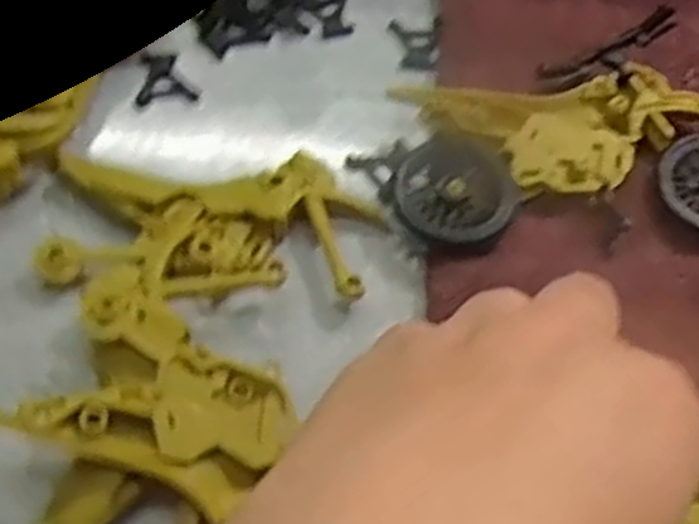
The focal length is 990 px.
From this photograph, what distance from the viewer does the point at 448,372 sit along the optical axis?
18.6cm

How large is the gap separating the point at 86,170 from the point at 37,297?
42 millimetres

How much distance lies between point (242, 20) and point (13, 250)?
115mm

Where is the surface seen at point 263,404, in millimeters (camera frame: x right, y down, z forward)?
(-22, 37, 255)

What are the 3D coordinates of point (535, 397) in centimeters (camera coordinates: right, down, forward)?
(3.3, 2.4, 17.6)

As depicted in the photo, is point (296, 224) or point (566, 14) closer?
point (296, 224)

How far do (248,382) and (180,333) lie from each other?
0.02 metres

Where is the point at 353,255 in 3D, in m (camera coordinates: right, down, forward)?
(0.001, -0.002, 0.300)

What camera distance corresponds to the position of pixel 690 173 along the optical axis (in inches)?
12.28

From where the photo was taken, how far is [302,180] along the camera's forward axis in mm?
299

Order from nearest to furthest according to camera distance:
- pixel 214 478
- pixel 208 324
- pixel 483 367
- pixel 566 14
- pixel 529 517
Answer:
pixel 529 517
pixel 483 367
pixel 214 478
pixel 208 324
pixel 566 14

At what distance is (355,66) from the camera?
33.9cm

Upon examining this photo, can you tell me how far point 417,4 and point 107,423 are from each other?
0.19 m

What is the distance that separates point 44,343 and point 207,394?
0.06 metres

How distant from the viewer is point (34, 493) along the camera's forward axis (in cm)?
25.9

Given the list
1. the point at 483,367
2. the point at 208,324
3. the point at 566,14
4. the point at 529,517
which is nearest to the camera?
the point at 529,517

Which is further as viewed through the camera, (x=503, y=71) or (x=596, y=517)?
(x=503, y=71)

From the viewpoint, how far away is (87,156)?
0.31 metres

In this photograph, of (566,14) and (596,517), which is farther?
(566,14)

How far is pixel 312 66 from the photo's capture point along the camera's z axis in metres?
0.34

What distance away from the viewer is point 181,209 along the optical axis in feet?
0.98

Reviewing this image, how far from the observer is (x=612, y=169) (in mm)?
310

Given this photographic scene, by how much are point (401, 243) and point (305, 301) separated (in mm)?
36
